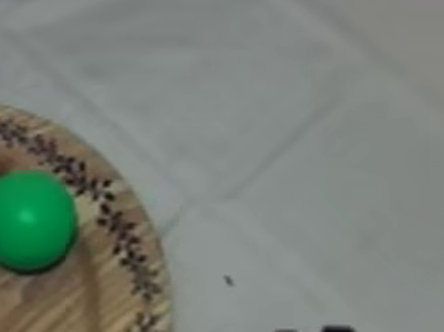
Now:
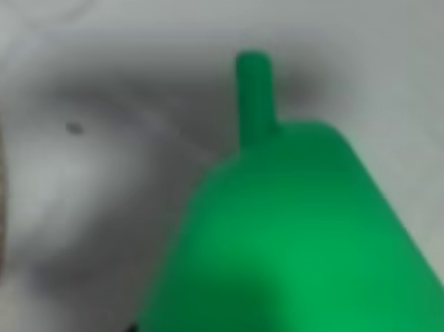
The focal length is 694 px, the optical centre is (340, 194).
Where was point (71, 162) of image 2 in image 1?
[226, 305]
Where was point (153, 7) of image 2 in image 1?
[289, 198]
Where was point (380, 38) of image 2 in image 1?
out of view
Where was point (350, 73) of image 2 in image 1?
[433, 257]
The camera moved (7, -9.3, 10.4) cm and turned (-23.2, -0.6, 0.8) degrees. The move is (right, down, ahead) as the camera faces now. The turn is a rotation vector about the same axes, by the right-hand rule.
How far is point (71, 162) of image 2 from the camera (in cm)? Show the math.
Match in image 1: (226, 305)
Lens distortion: too large to triangulate
Depth by eye: about 34.5 cm
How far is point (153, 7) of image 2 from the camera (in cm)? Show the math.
Match in image 1: (289, 198)
Lens distortion: too large to triangulate
Depth by eye: about 36.5 cm
